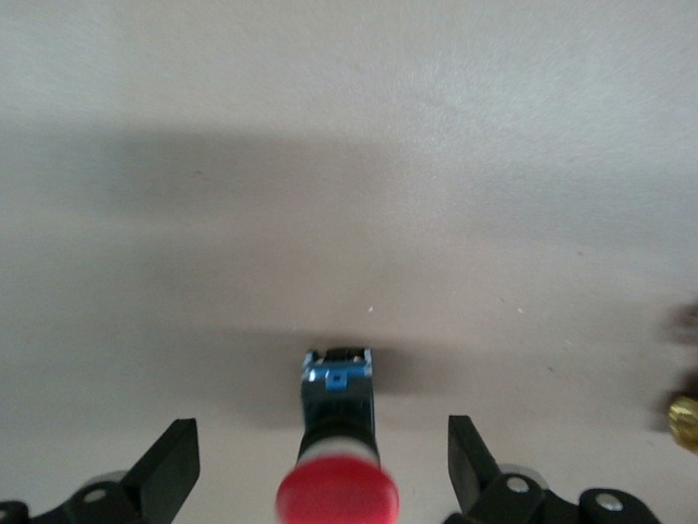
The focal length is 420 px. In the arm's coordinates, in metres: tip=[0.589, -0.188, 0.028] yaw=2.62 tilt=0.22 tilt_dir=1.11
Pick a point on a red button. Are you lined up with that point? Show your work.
Red button: pixel (335, 498)
Spot straight below the gripper: (325, 426)
Gap right in the picture ≈ 0.005 m
Gap up in the picture ≈ 0.004 m
Picture right, in the arm's axes = (cos(yaw), sin(yaw)) = (cos(2.62), sin(2.62)) = (-0.867, 0.498)
Picture up, in the arm's axes = (-sin(yaw), cos(yaw)) = (-0.498, -0.867)
Move = gap right · picture right + gap up · picture up = 0.005 · (-0.867, 0.498) + 0.004 · (-0.498, -0.867) = (-0.006, -0.001) m
New position = tip + move = (0.589, -0.188) + (-0.006, -0.001) = (0.583, -0.189) m
Distance to move = √((-0.006)² + (-0.001)²) = 0.006 m
Lined up (within 0.02 m)? 0.006 < 0.02, so yes
